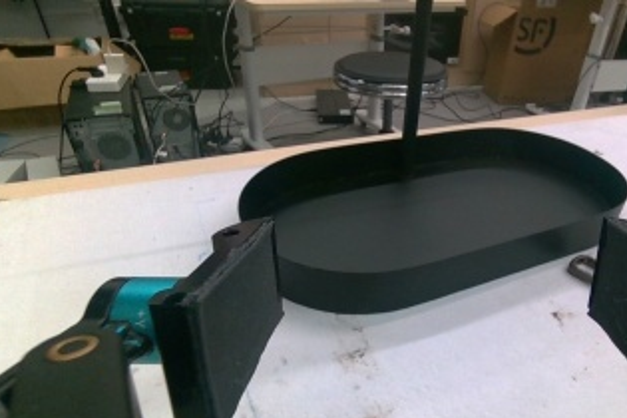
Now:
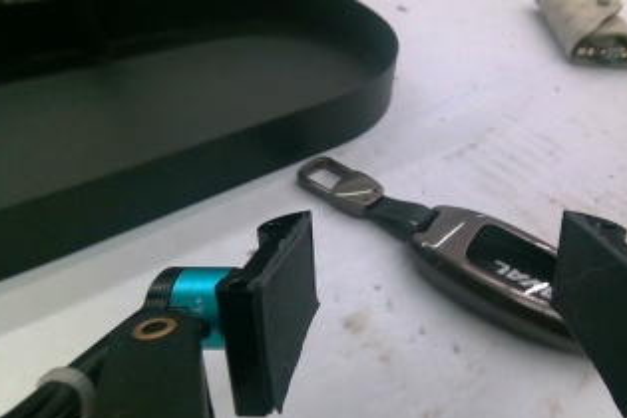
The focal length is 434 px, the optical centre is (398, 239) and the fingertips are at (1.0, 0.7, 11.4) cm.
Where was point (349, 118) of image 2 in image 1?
[592, 230]
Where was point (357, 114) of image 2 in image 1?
[596, 227]
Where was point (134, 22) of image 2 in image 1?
[425, 155]
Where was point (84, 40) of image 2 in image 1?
[398, 165]
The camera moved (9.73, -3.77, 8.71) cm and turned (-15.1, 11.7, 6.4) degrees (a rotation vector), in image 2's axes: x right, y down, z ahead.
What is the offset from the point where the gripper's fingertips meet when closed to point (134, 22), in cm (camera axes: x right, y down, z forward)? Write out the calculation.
Same point in image 1: (425, 155)
Lens distortion: small
With the camera's turn undone = (425, 155) rotated by (15.1, -11.7, -6.4) degrees = (316, 27)
Shift in x = 316 - 134 = 182 px
Pixels from centre = 316 - 398 = -82 px
Depth = (focal length * move right - pixels from centre * move ahead) / shift = (434 * 9.73 - (-82) * 8.71) / 182 = (4222.82 - (-714.22)) / 182 = 4937.04 / 182 = 27.1 cm
Right of the camera: about -16.7 cm
Down from the camera: about -13.7 cm
From the fingertips = (right, down, depth) - fingertips = (-16.7, -13.7, 27.1) - (1.0, 0.7, 11.4) = (-17.7, -14.4, 15.7) cm
Would closing now pinch that exact spot? no
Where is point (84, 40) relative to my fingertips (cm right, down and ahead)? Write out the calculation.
Same point in image 1: (398, 165)
Lens distortion: small
With the camera's turn undone = (398, 165) rotated by (15.1, -11.7, -6.4) degrees = (288, 41)
Shift in x = 288 - 84 = 204 px
Pixels from centre = 288 - 398 = -110 px
Depth = (focal length * move right - pixels from centre * move ahead) / shift = (434 * 9.73 - (-110) * 8.71) / 204 = (4222.82 - (-958.1)) / 204 = 5180.92 / 204 = 25.4 cm
Right of the camera: about -18.6 cm
Down from the camera: about -11.8 cm
From the fingertips = (right, down, depth) - fingertips = (-18.6, -11.8, 25.4) - (1.0, 0.7, 11.4) = (-19.6, -12.5, 14.0) cm
Would closing now pinch that exact spot? no
